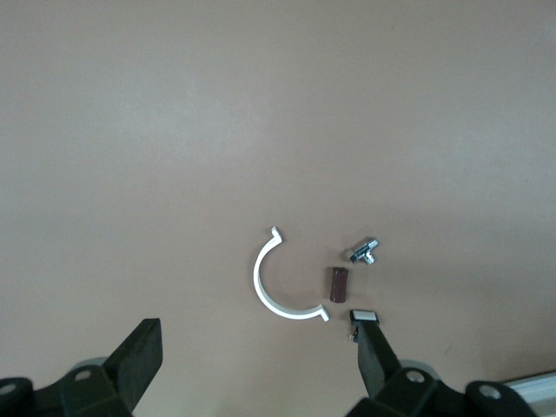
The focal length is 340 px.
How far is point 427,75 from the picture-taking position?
575 mm

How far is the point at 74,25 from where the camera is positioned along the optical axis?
592 mm

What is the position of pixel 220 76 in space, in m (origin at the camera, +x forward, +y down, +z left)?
(0.593, -0.241, 0.107)

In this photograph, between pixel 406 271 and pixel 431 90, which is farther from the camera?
pixel 406 271

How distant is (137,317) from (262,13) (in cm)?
61.5

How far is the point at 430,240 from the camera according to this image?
61.6cm

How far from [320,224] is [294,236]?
0.053 m

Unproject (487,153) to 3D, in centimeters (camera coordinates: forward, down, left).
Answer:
(58.9, -10.4, -36.5)

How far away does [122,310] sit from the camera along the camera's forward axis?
66.8cm

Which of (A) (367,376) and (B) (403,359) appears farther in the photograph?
(B) (403,359)

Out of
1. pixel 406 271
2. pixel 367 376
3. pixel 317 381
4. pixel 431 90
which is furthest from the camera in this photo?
pixel 317 381

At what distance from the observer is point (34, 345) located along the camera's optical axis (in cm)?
68.8

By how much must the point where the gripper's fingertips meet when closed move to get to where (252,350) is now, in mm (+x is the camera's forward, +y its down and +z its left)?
(502, 212, 46)

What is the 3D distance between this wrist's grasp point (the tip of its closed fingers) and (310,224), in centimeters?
46.5

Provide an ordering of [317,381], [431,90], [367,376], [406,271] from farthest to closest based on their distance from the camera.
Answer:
[317,381], [406,271], [431,90], [367,376]

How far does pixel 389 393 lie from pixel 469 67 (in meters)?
0.630

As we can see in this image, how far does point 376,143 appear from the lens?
0.596m

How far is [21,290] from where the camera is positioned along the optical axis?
67.2 cm

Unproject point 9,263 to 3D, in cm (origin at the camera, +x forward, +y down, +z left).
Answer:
(66.5, 10.2, 54.1)

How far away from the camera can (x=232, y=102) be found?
23.54 inches

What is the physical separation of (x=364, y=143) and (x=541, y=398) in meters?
0.575

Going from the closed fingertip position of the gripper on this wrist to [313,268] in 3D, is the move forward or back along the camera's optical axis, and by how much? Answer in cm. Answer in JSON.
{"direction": "forward", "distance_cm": 47.1}

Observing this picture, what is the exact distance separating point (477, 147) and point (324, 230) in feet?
1.004

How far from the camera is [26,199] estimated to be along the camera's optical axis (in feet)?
2.112

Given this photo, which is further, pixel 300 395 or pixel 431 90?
pixel 300 395

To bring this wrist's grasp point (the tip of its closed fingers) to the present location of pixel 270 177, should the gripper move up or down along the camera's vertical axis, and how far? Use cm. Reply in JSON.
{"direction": "up", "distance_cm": 12.5}

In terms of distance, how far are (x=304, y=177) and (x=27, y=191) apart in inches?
20.92
